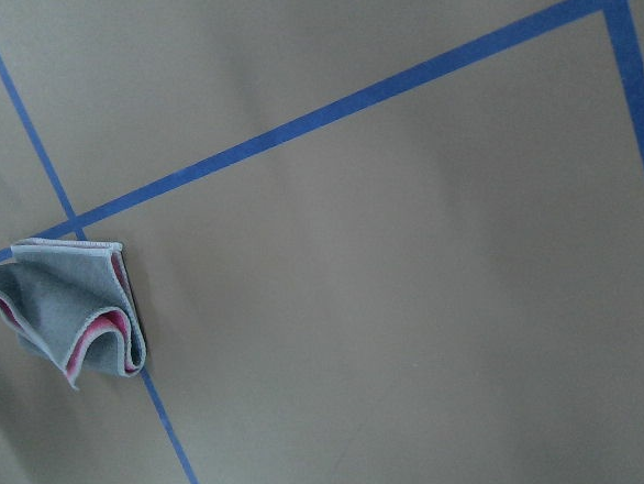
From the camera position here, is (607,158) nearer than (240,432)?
Yes

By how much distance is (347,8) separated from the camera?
271 mm

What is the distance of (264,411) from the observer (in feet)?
1.273

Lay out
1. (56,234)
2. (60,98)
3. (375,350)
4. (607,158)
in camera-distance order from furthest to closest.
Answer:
(56,234) > (60,98) > (375,350) > (607,158)

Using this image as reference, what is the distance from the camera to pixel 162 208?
0.370m

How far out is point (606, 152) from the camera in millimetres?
239

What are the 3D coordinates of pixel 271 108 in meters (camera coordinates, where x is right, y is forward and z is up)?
(-0.030, 0.308, 0.081)

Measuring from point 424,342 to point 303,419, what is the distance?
0.120 m

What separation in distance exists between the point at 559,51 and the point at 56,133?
13.90 inches

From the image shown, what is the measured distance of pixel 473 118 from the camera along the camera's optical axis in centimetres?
26.0

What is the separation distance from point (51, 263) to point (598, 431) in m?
0.419

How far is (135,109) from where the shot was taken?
354 millimetres

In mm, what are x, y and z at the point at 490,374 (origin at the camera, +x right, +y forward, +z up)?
(100, 299, -79)

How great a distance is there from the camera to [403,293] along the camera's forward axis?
30.7cm

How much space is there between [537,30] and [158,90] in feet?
0.769

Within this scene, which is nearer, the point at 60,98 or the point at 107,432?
the point at 60,98

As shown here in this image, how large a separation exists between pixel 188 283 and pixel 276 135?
13.8 cm

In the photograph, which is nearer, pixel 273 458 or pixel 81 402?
pixel 273 458

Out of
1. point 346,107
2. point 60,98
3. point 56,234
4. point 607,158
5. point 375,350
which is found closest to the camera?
point 607,158

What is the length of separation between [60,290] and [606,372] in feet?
1.288

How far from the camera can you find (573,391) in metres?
0.281

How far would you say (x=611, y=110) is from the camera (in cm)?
23.3

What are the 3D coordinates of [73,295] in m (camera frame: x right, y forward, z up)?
(-0.199, 0.410, -0.043)
